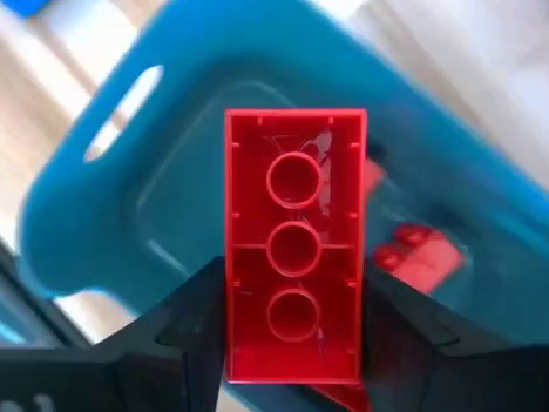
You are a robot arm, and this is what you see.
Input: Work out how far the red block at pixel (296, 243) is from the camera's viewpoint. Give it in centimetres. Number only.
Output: 9.3
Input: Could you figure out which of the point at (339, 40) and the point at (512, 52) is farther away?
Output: point at (512, 52)
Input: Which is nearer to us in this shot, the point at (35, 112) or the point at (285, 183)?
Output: point at (285, 183)
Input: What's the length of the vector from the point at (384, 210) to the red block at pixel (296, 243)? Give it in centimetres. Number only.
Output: 13.1
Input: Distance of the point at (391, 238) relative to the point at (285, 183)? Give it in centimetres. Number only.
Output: 13.4
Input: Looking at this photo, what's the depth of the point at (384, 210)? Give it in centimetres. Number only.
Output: 21.1
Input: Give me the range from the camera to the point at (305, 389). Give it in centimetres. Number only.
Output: 19.6
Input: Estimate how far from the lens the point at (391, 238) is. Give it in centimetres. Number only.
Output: 21.0
